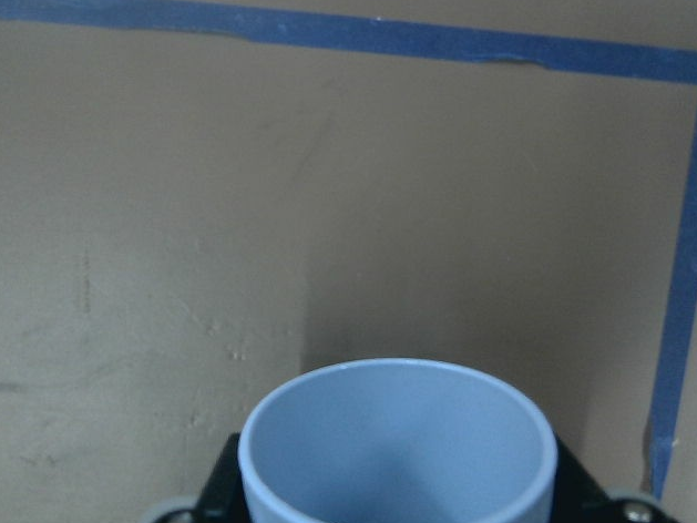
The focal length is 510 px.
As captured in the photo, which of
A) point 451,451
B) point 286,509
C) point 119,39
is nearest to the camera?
point 286,509

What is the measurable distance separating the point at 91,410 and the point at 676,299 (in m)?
0.224

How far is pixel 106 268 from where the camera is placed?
0.191m

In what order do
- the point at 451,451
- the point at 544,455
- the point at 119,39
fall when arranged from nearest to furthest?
the point at 544,455, the point at 451,451, the point at 119,39

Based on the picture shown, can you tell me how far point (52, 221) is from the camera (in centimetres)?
18.9

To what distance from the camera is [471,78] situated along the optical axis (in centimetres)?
18.1

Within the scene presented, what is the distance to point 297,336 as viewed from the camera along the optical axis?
19.3cm

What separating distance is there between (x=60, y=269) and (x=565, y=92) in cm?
19.5

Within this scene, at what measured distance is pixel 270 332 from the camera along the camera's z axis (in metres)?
0.193

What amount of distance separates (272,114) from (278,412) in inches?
4.06

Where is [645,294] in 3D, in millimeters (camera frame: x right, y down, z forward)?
(109, 12, 189)

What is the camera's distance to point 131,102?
0.605 feet

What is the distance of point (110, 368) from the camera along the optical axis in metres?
0.195

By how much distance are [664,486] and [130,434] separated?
0.207 meters

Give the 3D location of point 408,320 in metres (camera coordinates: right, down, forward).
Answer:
(0.022, 0.022, 0.192)

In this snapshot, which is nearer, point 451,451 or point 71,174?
point 451,451

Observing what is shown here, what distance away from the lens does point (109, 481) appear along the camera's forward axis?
0.199m

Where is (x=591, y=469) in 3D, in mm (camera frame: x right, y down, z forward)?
(93, 80, 196)

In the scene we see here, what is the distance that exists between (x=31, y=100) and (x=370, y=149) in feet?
0.404

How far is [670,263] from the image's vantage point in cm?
18.8

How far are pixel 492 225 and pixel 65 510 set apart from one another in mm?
198

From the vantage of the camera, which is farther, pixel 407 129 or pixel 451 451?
pixel 407 129

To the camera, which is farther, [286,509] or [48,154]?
[48,154]
